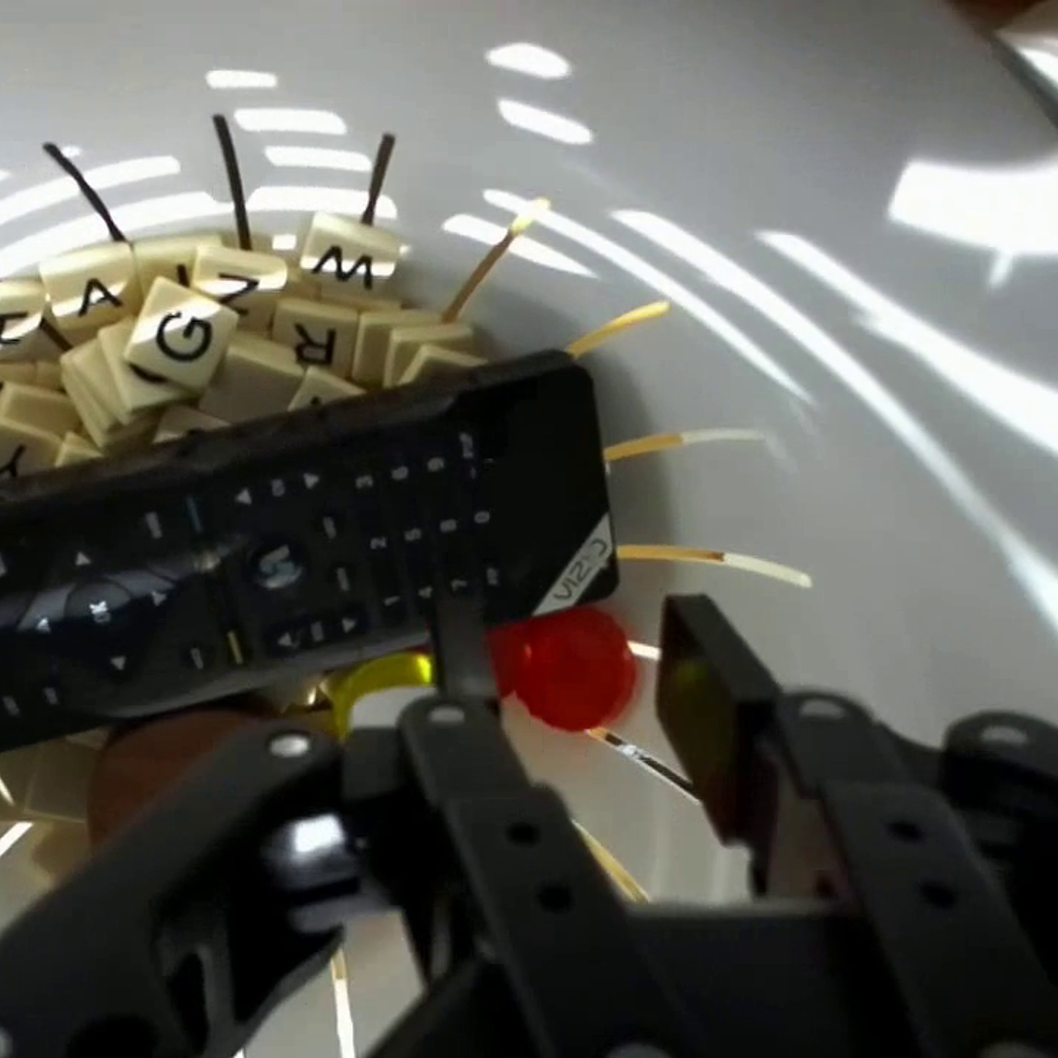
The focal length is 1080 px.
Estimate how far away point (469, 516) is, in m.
0.224
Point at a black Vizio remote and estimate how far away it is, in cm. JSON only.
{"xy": [231, 559], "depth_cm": 22.1}
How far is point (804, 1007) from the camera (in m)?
0.085
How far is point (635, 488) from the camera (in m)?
0.231
